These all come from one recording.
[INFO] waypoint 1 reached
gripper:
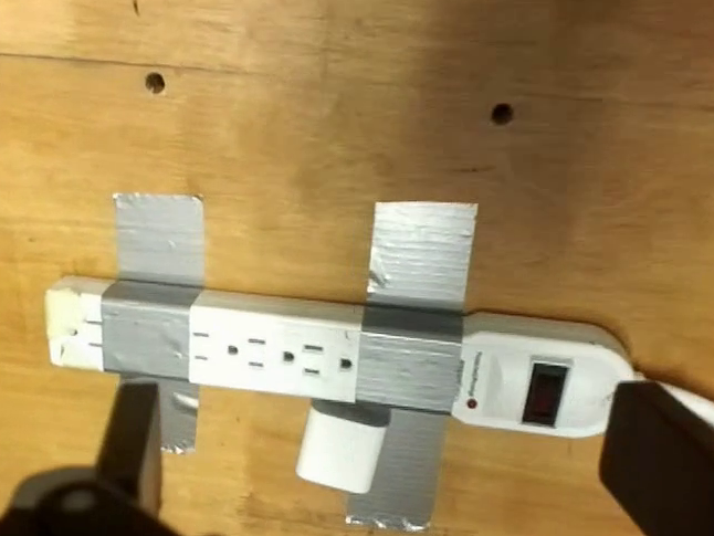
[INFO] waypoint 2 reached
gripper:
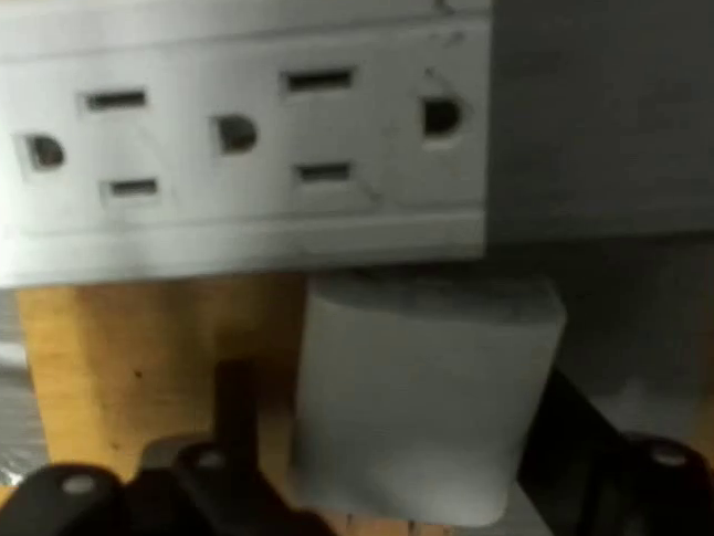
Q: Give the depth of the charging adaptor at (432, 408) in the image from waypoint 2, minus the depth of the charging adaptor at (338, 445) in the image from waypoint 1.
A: -28.3 cm.
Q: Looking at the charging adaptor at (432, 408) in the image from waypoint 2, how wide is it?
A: 4.0 cm.
